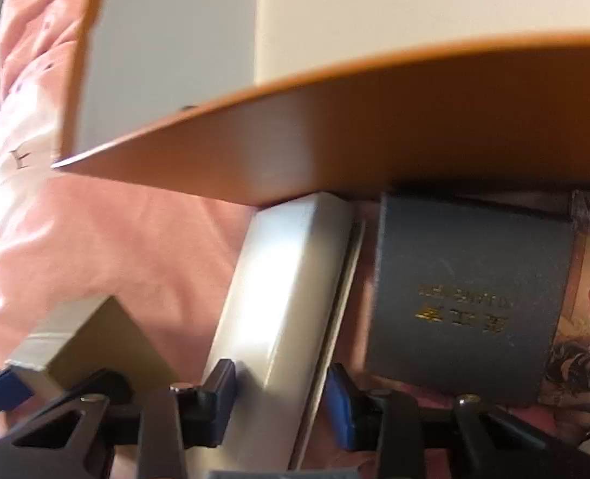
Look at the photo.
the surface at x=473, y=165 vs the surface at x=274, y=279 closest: The surface at x=473, y=165
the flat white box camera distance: 15.4 cm
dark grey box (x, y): x=467, y=302
